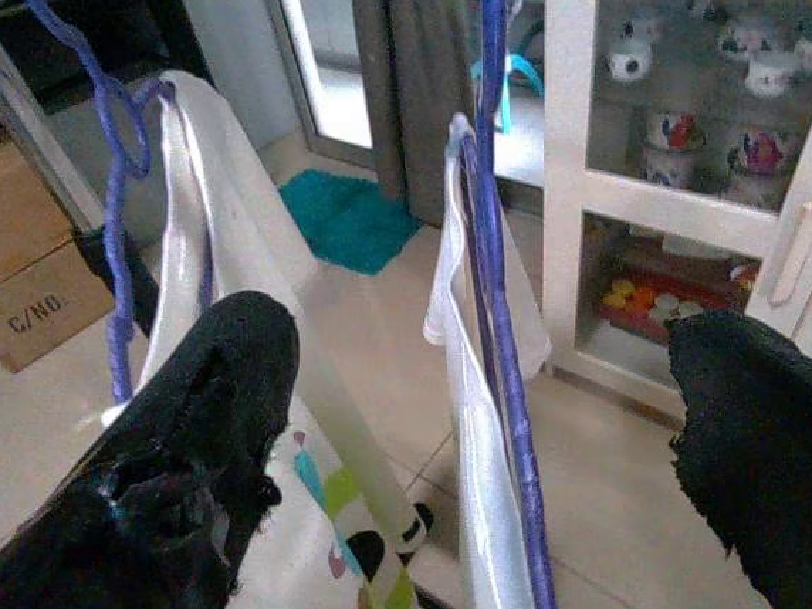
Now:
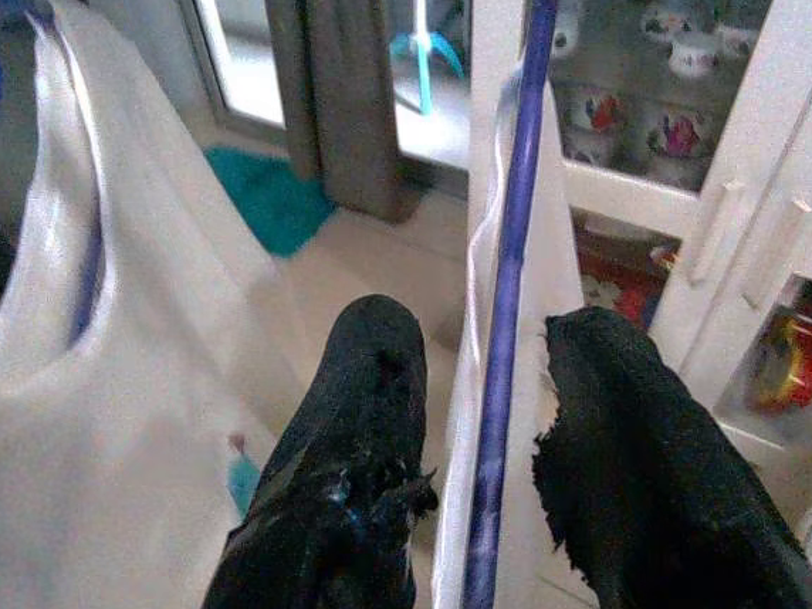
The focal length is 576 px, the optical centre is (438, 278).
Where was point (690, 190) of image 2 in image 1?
[770, 210]
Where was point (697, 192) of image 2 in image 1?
[777, 212]
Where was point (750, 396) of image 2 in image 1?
out of view
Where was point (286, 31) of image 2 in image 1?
[375, 65]
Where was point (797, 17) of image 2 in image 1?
out of view
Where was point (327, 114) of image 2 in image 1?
[411, 138]
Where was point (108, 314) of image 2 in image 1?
hidden
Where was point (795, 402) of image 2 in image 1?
out of view
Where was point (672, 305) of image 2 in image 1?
hidden
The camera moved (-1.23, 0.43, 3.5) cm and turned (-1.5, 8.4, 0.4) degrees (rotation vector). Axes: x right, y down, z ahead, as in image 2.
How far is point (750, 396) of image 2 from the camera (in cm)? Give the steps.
In image 1: out of view, so can't triangulate
Depth ≈ 84.4 cm
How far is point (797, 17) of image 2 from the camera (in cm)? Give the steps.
In image 1: out of view, so can't triangulate
Depth ≈ 50.7 cm
